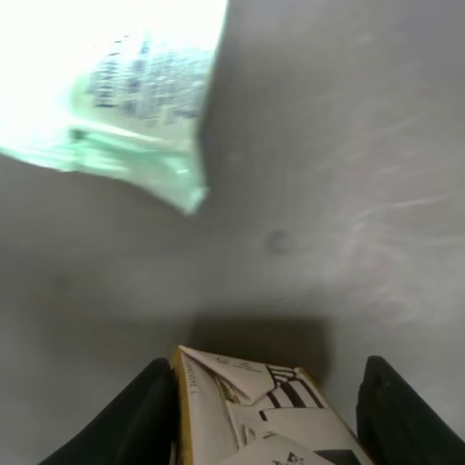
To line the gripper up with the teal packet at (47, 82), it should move 0.049 metres to the left and 0.061 metres up.
